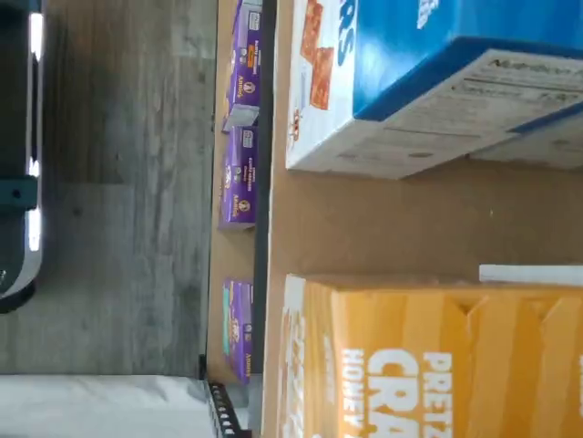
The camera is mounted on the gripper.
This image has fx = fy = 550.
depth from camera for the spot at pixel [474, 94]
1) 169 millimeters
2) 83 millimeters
1) 169 millimeters
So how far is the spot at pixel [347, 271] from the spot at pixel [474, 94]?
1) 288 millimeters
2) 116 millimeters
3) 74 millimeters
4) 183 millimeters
4) 183 millimeters
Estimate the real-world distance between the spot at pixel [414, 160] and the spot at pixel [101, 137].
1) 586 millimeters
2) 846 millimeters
2) 846 millimeters
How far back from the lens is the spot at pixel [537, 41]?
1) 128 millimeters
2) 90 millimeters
1) 128 millimeters
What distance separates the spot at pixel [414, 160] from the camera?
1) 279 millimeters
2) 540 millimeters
1) 279 millimeters
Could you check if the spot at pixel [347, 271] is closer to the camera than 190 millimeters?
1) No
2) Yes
1) No
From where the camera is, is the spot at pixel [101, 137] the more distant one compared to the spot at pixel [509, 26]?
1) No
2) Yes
2) Yes
